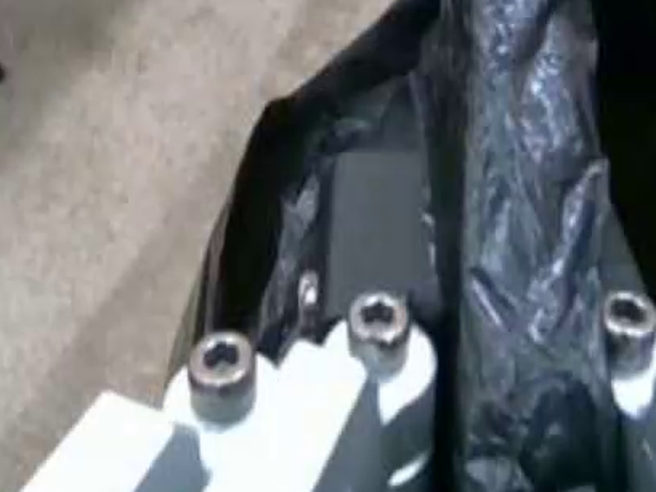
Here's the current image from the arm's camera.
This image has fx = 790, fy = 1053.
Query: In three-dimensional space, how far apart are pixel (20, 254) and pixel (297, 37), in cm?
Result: 29.4 cm.
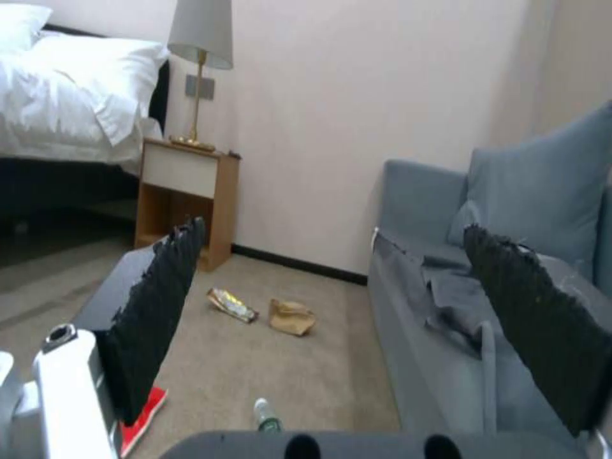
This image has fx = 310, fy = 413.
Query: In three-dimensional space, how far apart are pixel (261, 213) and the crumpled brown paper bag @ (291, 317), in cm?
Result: 81.3 cm.
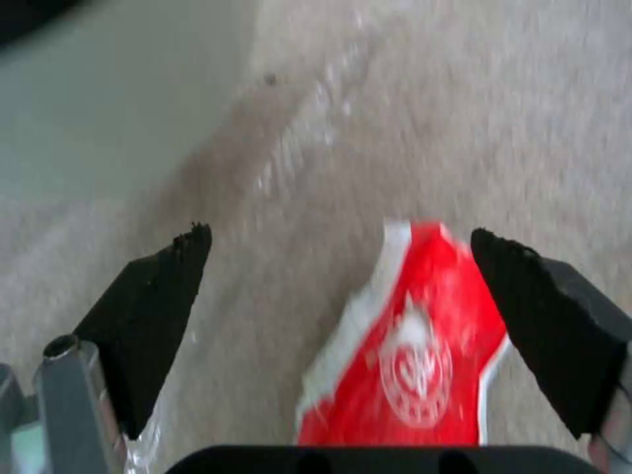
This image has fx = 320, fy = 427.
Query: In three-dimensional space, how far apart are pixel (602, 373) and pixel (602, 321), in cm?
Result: 0.9 cm.
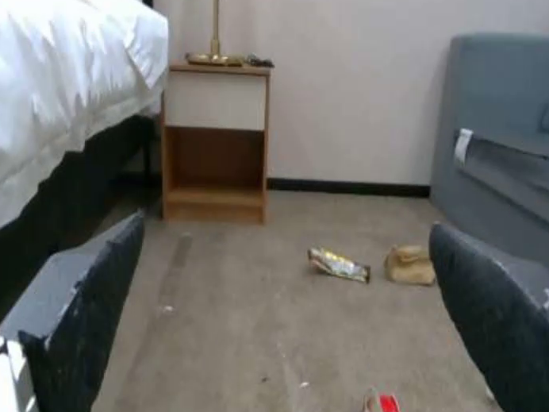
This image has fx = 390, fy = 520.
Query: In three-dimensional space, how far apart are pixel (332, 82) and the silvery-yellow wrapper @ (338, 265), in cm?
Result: 82.0 cm.
